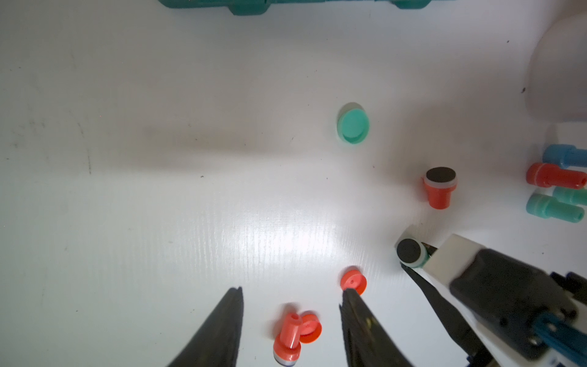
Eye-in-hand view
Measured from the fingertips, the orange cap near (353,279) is 13.8 centimetres away.
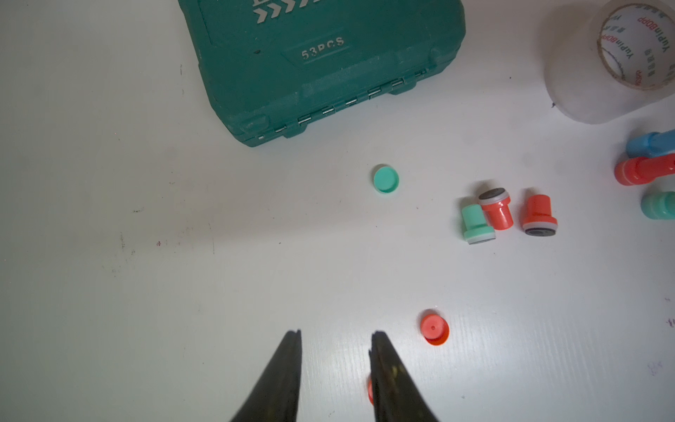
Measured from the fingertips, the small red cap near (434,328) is 17.9 centimetres away.
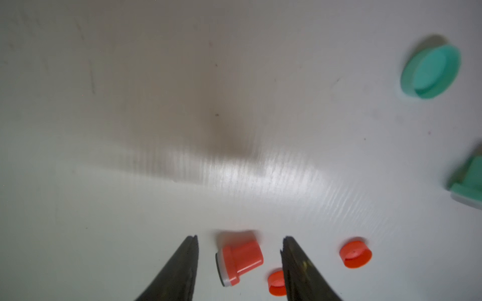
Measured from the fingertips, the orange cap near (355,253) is 13.5 centimetres away.
